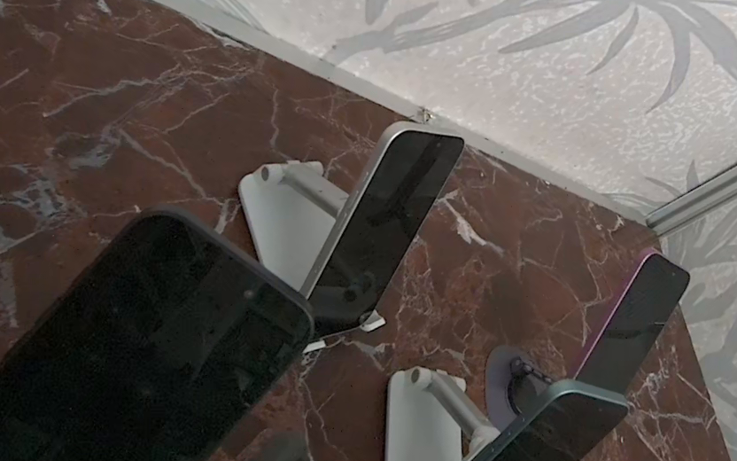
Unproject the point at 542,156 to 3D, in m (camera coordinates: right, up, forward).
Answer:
(0.225, 0.087, 0.744)

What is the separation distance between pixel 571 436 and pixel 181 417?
0.719ft

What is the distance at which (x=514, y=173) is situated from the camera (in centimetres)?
67.1

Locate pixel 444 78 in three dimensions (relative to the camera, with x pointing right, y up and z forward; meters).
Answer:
(0.080, 0.148, 0.612)

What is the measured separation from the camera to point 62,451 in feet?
0.804

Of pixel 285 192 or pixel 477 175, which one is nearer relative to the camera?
pixel 285 192

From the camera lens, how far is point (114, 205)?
15.59 inches

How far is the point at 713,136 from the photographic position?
28.82 inches

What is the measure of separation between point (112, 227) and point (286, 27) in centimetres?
23.5

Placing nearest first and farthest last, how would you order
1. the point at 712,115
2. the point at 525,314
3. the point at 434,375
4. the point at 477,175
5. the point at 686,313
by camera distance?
the point at 434,375, the point at 525,314, the point at 477,175, the point at 712,115, the point at 686,313

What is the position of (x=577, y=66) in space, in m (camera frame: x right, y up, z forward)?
(0.226, 0.164, 0.603)

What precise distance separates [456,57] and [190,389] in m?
0.428

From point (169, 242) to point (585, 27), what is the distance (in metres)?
0.475

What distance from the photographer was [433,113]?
65.1cm

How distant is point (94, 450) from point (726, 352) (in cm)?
81.7

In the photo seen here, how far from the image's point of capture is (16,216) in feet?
1.199

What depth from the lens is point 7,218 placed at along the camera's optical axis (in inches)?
14.27

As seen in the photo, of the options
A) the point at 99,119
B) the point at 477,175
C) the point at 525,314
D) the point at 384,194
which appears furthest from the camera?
the point at 477,175

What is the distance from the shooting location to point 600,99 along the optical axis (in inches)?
25.67

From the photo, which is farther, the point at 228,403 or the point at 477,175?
the point at 477,175

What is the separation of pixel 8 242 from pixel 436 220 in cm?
30.6

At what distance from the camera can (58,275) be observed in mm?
366

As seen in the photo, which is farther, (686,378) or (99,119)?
(686,378)
